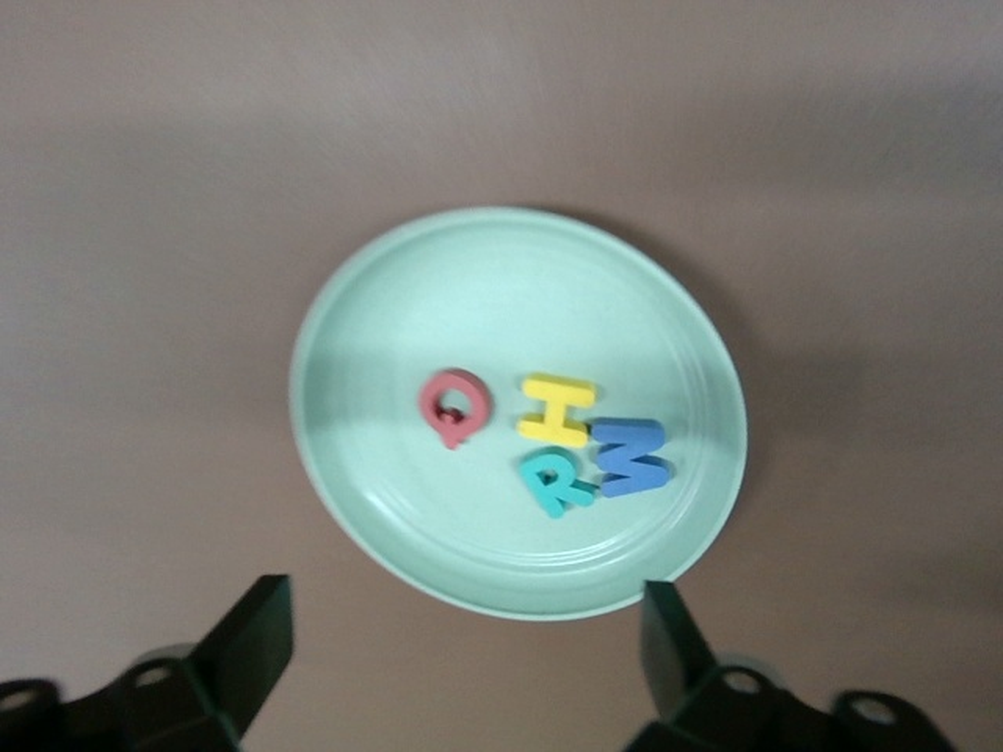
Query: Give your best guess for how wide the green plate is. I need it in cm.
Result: That'd be about 19.8 cm.
